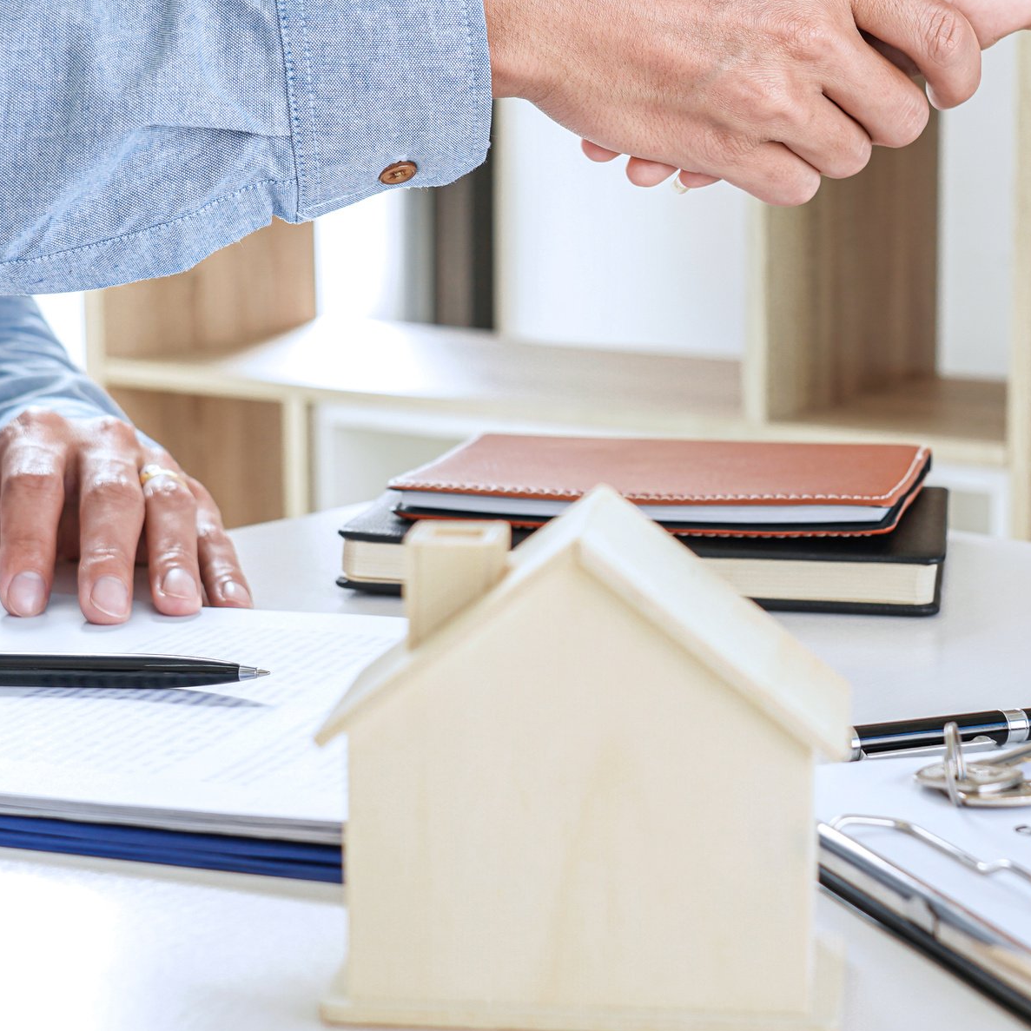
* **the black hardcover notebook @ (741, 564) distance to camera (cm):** 97.4
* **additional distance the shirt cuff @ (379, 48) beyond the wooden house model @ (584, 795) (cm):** 27.1
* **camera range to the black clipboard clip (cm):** 67.9
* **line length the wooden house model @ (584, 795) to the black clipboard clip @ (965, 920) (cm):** 10.5
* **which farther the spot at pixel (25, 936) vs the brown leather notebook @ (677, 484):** brown leather notebook @ (677, 484)
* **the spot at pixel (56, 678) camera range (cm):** 83.2
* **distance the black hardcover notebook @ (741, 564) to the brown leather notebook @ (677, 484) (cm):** 4.9
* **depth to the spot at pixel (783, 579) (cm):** 97.4
